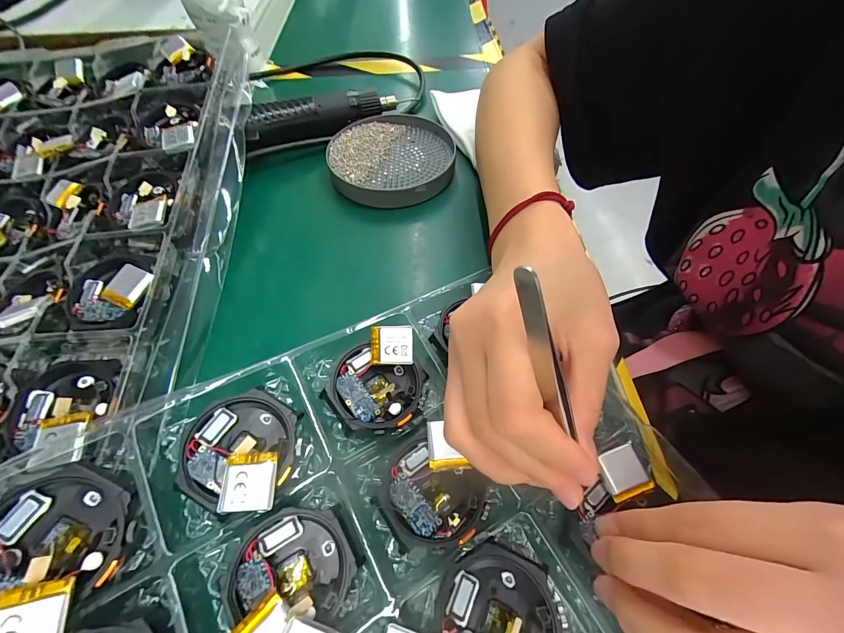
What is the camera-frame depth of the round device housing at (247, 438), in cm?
16.5
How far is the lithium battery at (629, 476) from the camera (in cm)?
16.9
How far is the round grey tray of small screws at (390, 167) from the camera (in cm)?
32.3
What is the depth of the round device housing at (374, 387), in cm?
19.1
